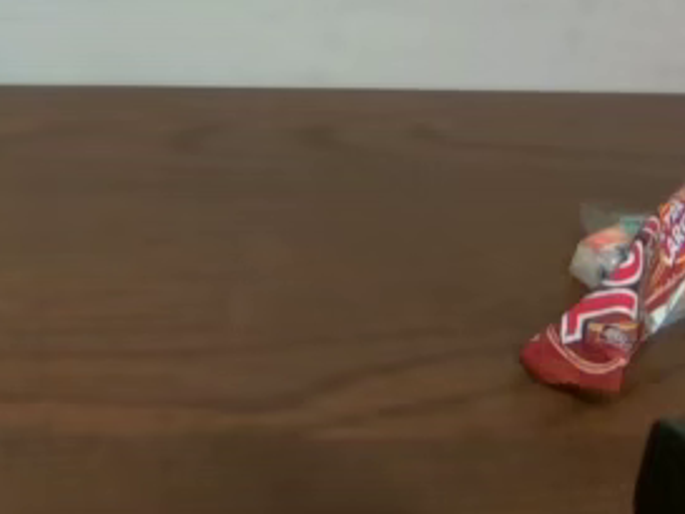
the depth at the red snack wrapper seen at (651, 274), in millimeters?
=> 391mm
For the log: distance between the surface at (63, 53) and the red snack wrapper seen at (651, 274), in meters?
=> 0.408m
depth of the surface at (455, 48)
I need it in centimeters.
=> 61.4cm
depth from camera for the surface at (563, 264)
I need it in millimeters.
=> 454mm
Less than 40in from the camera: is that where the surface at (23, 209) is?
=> Yes
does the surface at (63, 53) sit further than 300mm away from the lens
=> Yes
